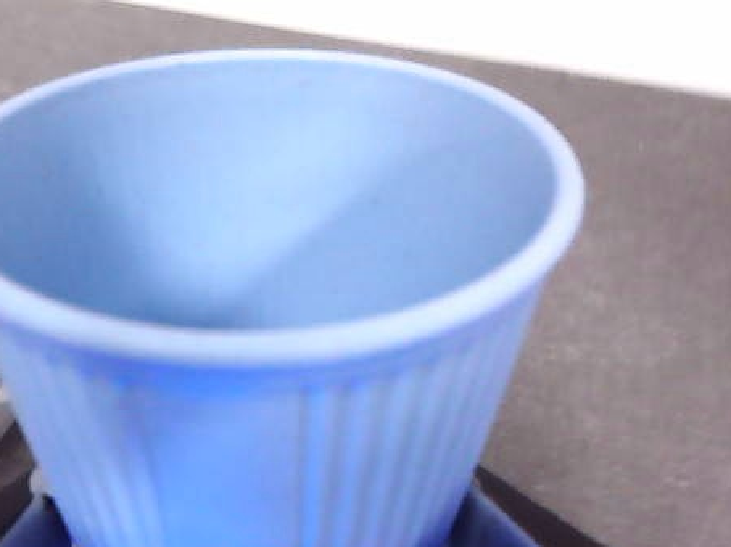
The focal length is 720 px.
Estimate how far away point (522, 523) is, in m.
0.102
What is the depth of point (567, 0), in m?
0.614
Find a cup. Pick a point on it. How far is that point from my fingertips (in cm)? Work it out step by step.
Where the fingertips would meet: at (260, 470), depth ~ 13.4 cm
Cup: at (248, 383), depth ~ 6.1 cm
Forward = object depth - fingertip depth = 6.1 - 13.4 = -7.3 cm
Right of the fingertips ~ -0.1 cm
Down from the fingertips ~ -2.1 cm
Distance = sqrt(forward**2 + right**2 + down**2) = sqrt((-7.3)**2 + (-0.1)**2 + (-2.1)**2) = 7.6 cm
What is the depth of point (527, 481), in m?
0.387
